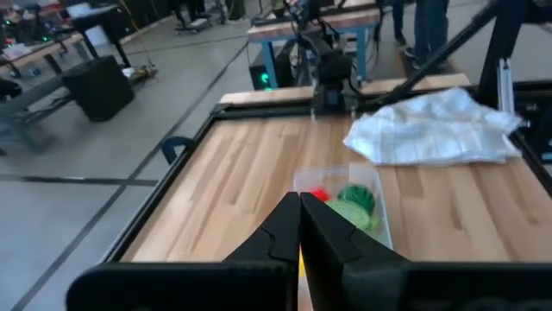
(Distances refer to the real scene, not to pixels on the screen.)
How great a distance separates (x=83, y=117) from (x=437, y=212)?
4306mm

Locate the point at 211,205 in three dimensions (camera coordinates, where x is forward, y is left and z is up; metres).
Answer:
(0.587, 0.140, -0.099)

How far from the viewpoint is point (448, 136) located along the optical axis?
0.566 meters

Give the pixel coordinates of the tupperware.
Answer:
(376, 185)

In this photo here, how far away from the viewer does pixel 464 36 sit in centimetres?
59.3

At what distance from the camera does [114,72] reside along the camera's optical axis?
3.466m

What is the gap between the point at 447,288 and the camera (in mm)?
37

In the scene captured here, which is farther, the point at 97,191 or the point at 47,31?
the point at 47,31

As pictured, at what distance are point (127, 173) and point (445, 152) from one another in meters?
2.473

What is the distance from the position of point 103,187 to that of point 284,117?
2116 millimetres

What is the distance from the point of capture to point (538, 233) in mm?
405

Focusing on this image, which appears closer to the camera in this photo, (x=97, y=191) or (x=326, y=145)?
(x=326, y=145)

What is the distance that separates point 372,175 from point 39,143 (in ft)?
13.193

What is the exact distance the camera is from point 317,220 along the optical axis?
0.081 m

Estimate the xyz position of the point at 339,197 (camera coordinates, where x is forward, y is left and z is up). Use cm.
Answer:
(46.9, -10.3, -6.6)

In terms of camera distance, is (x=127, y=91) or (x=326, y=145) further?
(x=127, y=91)

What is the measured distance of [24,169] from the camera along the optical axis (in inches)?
110.59

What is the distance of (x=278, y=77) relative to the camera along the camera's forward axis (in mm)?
1969
